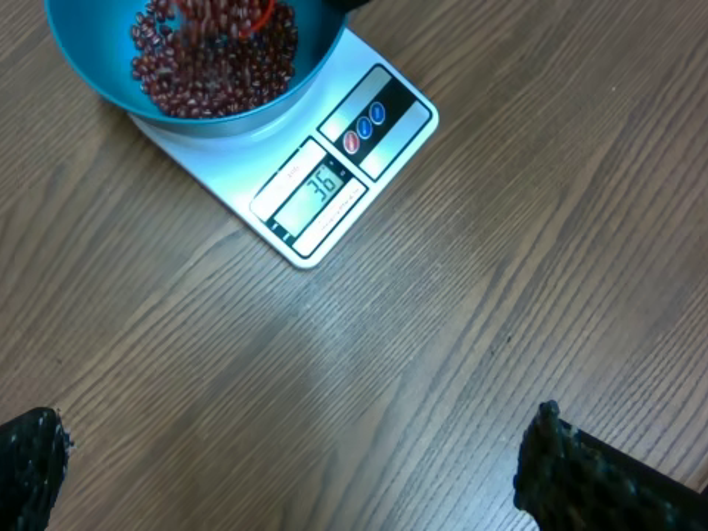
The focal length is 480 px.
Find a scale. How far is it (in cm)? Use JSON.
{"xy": [300, 171], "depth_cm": 32.9}
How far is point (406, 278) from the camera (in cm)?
34.2
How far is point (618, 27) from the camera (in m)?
0.372
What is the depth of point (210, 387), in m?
0.329
